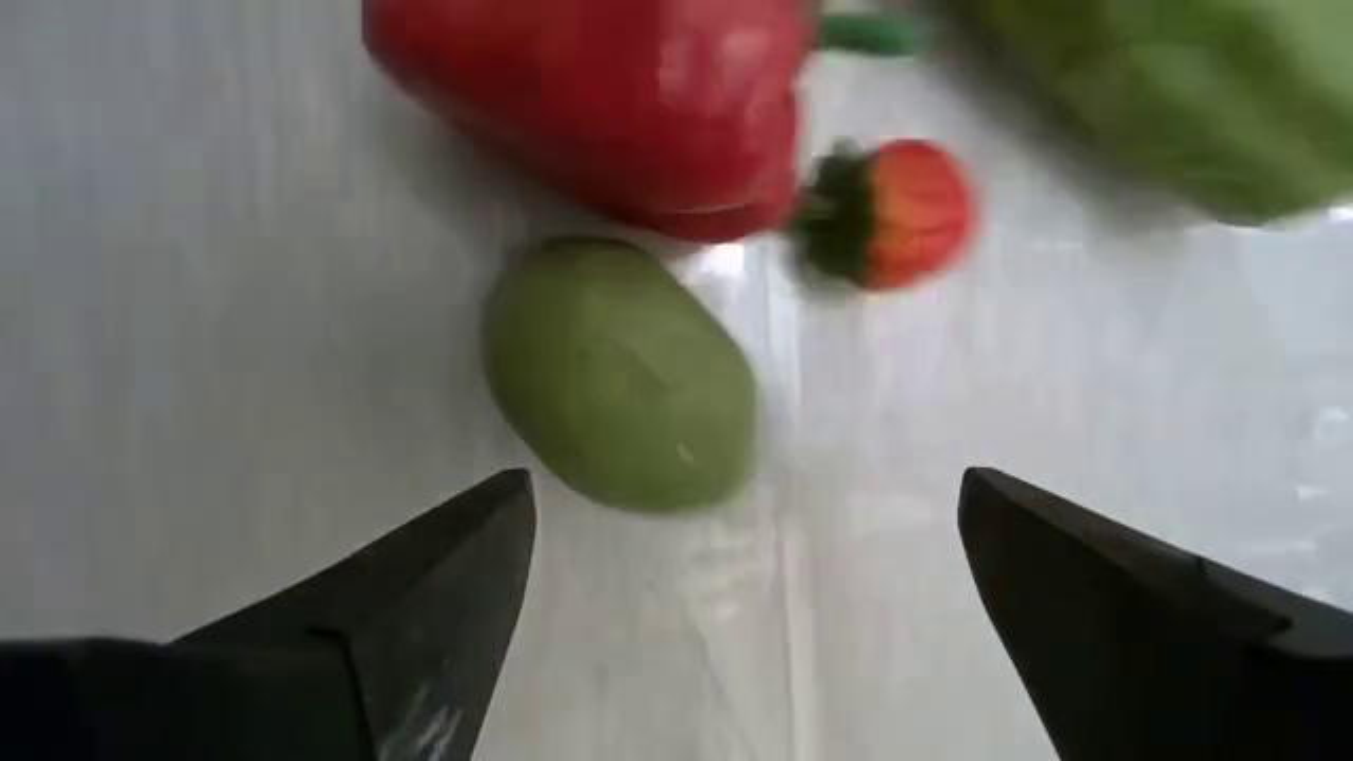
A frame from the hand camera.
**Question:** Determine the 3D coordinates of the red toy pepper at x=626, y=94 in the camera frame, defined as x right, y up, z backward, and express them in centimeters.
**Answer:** [-0.8, 4.3, -10.3]

